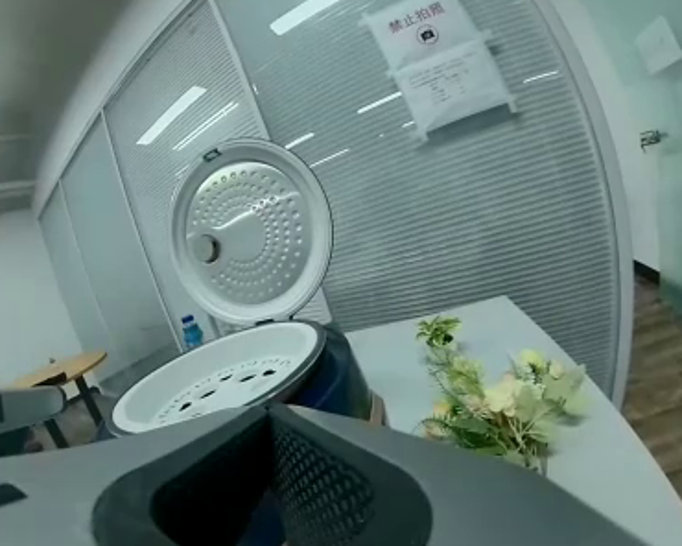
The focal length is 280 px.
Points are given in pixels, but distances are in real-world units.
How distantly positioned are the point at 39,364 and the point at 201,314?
8.520 feet

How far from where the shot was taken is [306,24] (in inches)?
33.69

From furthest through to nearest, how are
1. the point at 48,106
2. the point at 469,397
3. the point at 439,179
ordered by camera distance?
1. the point at 48,106
2. the point at 439,179
3. the point at 469,397

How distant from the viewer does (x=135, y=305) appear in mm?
1654

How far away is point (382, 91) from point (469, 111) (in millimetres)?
290

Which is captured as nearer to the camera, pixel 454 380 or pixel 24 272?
pixel 454 380

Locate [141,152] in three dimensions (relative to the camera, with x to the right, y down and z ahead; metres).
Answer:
(-1.125, -0.725, 1.265)

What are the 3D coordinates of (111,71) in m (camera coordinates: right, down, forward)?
(-1.398, -1.357, 1.162)

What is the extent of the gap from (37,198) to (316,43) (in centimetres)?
341.1

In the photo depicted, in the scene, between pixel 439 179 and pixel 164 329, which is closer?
pixel 439 179

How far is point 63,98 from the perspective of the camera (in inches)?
53.55

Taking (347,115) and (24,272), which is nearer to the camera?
(347,115)

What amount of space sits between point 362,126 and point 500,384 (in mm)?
890

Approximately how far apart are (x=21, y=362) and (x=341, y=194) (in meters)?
3.622

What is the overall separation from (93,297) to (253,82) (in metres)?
2.350

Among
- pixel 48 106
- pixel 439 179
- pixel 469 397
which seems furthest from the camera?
pixel 48 106

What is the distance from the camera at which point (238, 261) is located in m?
0.387

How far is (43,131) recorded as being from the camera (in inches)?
61.43

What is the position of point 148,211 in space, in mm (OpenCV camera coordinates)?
(-1118, -376, 1362)

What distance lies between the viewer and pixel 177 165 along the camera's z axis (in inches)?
47.48

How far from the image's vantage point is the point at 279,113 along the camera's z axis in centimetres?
99.3

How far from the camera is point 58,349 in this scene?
81.16 inches

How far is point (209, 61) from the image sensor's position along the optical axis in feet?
3.275
